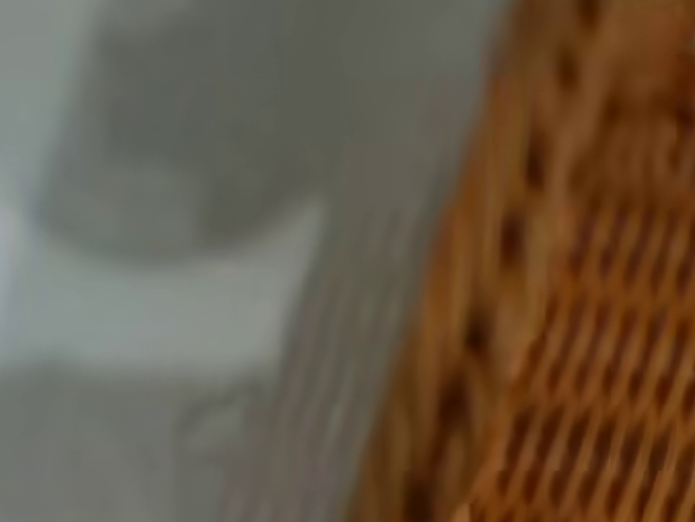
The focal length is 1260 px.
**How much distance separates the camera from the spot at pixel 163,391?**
25.4 cm.

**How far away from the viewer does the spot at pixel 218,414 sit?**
25.5 cm.

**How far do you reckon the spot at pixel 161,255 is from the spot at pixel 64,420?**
3.9 cm.

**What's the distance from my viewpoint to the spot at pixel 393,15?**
27.7 cm.

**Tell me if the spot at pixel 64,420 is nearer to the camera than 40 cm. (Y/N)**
Y.

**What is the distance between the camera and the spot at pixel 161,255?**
25.9 cm.

